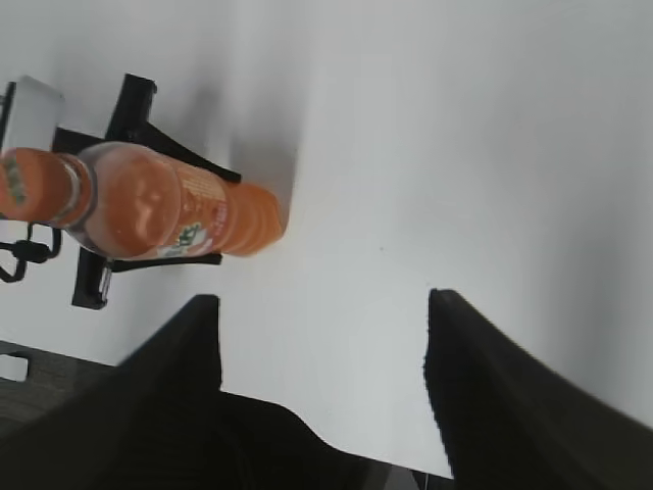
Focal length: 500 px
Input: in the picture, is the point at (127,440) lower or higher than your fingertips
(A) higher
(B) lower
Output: B
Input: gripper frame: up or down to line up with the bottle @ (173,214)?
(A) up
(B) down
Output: B
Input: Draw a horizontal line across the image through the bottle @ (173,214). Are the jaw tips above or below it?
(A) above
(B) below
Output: B
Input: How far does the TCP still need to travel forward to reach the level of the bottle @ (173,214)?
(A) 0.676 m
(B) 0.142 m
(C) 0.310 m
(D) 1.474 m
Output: B
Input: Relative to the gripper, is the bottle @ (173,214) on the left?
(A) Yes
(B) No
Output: A
